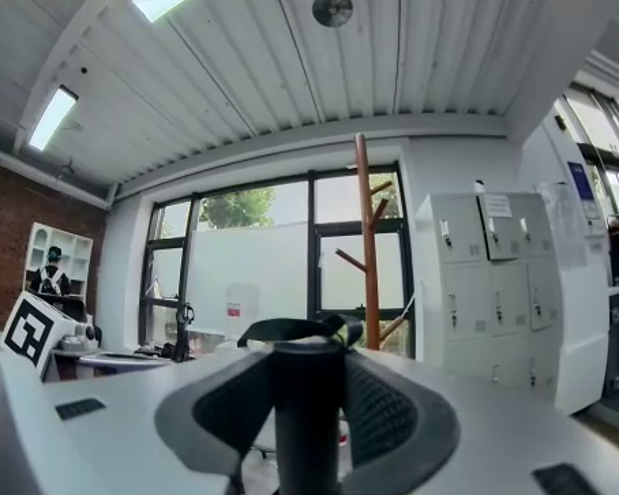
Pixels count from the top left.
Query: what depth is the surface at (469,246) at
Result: About 41.6 in.
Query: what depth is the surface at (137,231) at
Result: About 101.4 in.
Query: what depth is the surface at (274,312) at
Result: About 80.4 in.
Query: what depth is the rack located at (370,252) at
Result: About 19.5 in.
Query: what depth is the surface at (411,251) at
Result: About 70.2 in.
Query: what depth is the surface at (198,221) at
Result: About 102.7 in.
